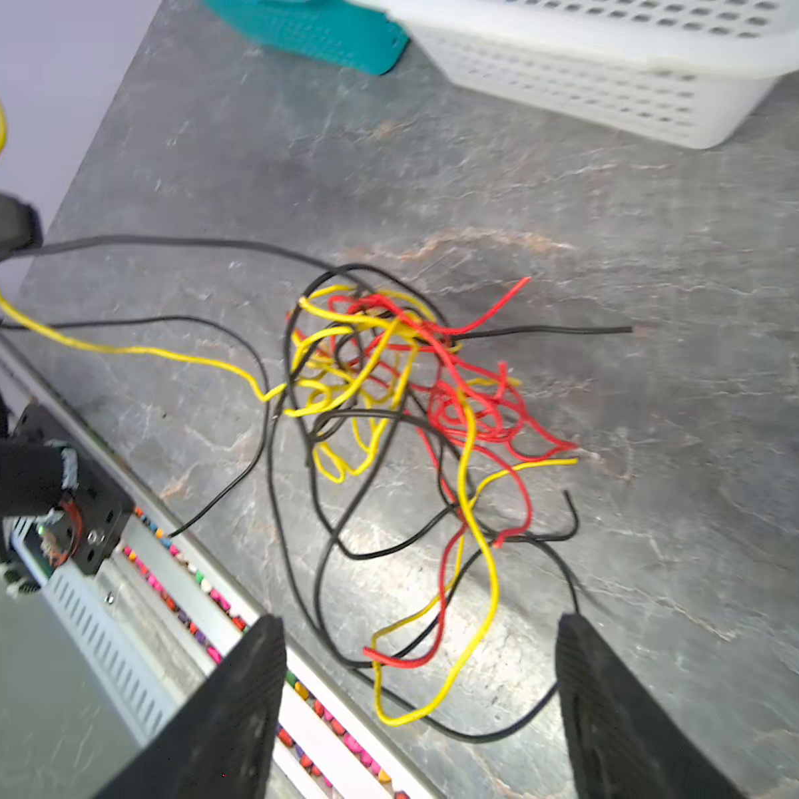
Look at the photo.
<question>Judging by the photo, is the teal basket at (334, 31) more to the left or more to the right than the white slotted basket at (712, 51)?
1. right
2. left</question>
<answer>2</answer>
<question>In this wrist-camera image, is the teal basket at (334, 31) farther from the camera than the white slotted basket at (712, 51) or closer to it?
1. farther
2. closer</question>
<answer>1</answer>
